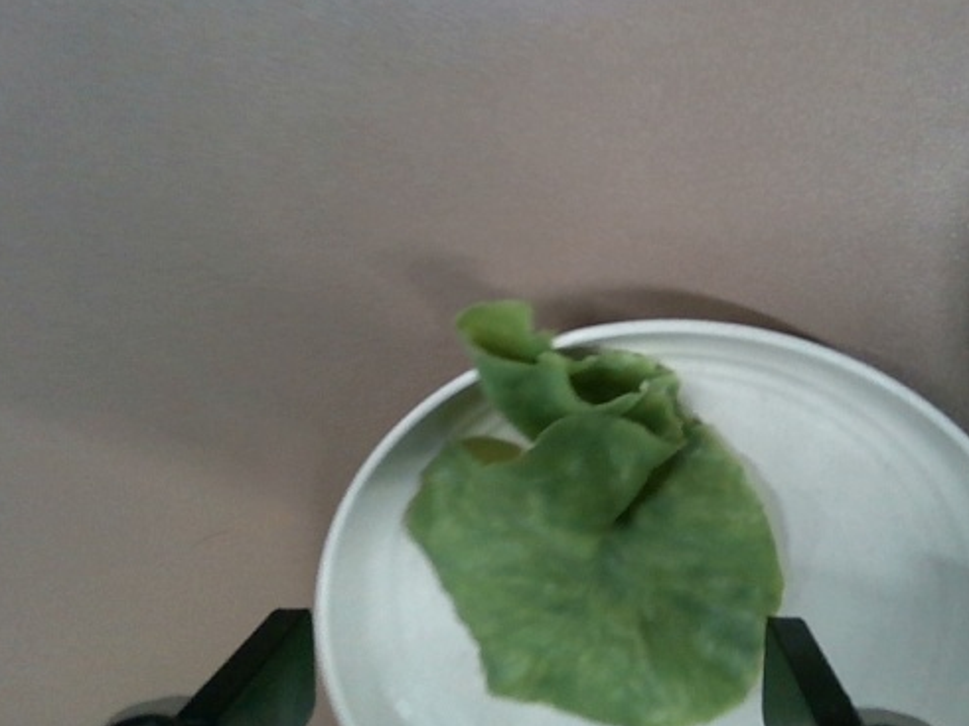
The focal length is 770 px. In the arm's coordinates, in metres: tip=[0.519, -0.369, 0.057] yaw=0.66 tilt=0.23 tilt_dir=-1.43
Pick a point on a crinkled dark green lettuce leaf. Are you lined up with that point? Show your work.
Crinkled dark green lettuce leaf: at (598, 567)
Going straight down, the gripper lands at: (569, 543)
Gap right in the image ≈ 0.007 m
Gap up in the image ≈ -0.008 m
Image right, in the arm's axes = (cos(yaw), sin(yaw)) = (cos(0.66), sin(0.66)) = (0.790, 0.613)
Image up, in the arm's axes = (-sin(yaw), cos(yaw)) = (-0.613, 0.790)
Move = gap right * image right + gap up * image up = 0.007 * (0.790, 0.613) + (-0.008) * (-0.613, 0.790) = (0.010, -0.002) m
Target = tip + move = (0.519, -0.369) + (0.010, -0.002) = (0.529, -0.371) m
Length of the move = sqrt(0.010^2 + (-0.002)^2) = 0.010 m
Lined up (within 0.02 m)? 0.010 < 0.02, so yes
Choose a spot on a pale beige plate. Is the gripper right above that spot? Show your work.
Pale beige plate: at (898, 533)
Going straight down, the gripper lands at: (569, 543)
Gap right in the image ≈ 0.089 m
Gap up in the image ≈ 0.001 m
Image right, in the arm's axes = (cos(yaw), sin(yaw)) = (cos(0.66), sin(0.66)) = (0.790, 0.613)
Image up, in the arm's axes = (-sin(yaw), cos(yaw)) = (-0.613, 0.790)
Move = gap right * image right + gap up * image up = 0.089 * (0.790, 0.613) + 0.001 * (-0.613, 0.790) = (0.070, 0.055) m
Target = tip + move = (0.519, -0.369) + (0.070, 0.055) = (0.589, -0.314) m
Length of the move = sqrt(0.070^2 + 0.055^2) = 0.089 m
Lined up (within 0.02 m)? 0.089 >= 0.02, so no
